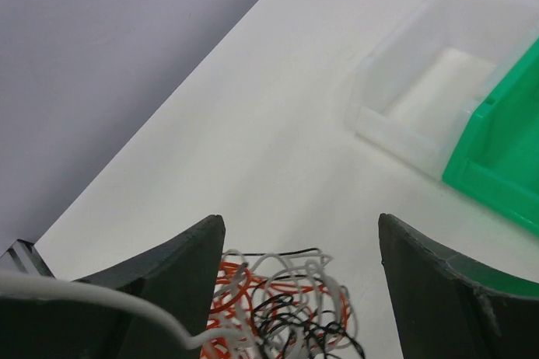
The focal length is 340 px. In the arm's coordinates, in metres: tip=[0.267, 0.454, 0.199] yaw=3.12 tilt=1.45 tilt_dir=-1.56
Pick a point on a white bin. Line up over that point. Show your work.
White bin: pixel (431, 72)
Where the gripper would land: (367, 305)
Offset right in the image ~ 0.104 m
Offset up in the image ~ 0.256 m
Image right, in the arm's axes = (cos(yaw), sin(yaw)) = (cos(3.12), sin(3.12)) = (-1.000, 0.022)
Image up, in the arm's axes = (-sin(yaw), cos(yaw)) = (-0.022, -1.000)
Move = offset right * image right + offset up * image up = 0.104 * (-1.000, 0.022) + 0.256 * (-0.022, -1.000) = (-0.110, -0.254) m
Goal = tip + move = (0.267, 0.454) + (-0.110, -0.254) = (0.157, 0.200) m
Length of the move = sqrt((-0.110)**2 + (-0.254)**2) = 0.277 m
Lined up to begin with (within 0.02 m)? 0.277 >= 0.02, so no
